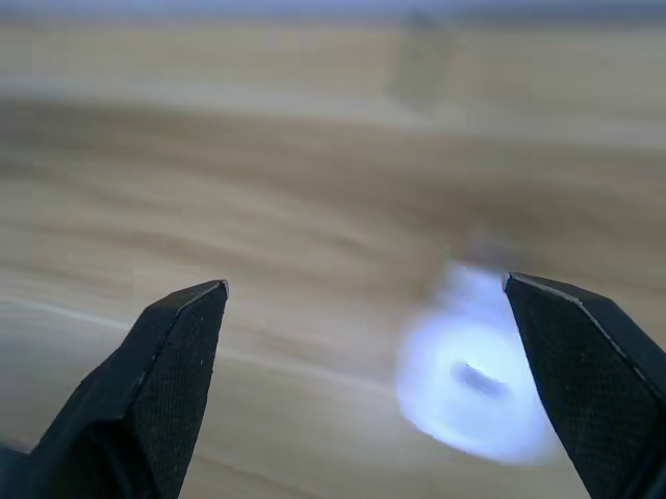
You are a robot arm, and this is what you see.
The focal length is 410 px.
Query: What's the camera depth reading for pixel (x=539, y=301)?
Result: About 89 mm.
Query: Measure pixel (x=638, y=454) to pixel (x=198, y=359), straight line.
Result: About 77 mm, straight-line.
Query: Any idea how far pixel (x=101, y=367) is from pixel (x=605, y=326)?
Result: Estimated: 84 mm.
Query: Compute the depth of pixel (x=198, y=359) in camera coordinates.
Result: It's roughly 82 mm from the lens.
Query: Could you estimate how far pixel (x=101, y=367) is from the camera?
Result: Somewhere near 65 mm.
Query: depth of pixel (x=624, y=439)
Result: That's 63 mm.
